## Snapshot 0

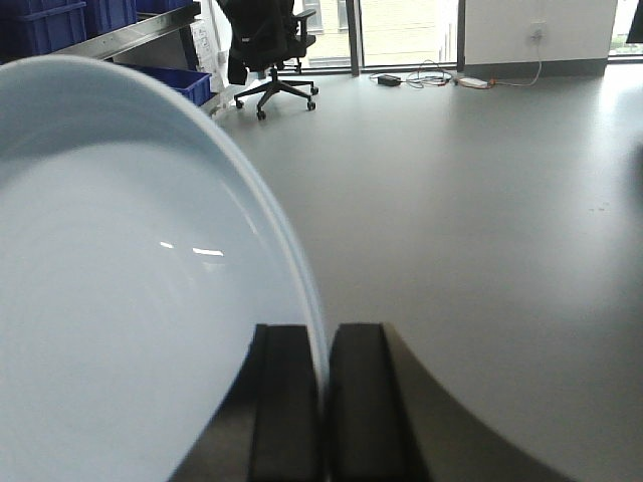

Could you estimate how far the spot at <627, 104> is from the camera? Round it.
2.9 m
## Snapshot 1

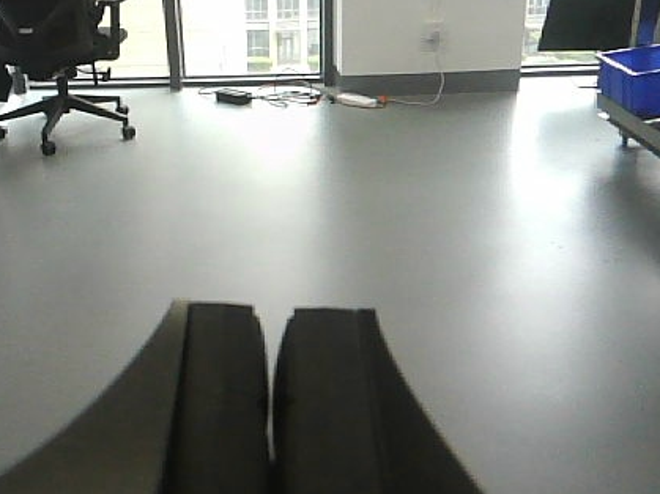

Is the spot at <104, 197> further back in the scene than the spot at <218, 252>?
Yep
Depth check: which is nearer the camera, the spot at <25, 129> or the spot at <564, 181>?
The spot at <564, 181>
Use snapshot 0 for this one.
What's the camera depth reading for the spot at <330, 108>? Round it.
3.4 m
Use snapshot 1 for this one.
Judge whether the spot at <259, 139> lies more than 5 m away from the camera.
Nope
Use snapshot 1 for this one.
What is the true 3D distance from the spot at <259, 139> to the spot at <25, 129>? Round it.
1.1 m
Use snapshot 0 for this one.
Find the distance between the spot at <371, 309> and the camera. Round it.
1.6 m
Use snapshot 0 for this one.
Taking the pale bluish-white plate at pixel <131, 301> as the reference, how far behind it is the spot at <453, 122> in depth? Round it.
2.8 m
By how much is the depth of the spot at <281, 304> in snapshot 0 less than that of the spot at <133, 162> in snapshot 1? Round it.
2.8 m
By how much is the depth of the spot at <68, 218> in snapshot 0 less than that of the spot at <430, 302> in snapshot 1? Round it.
1.9 m
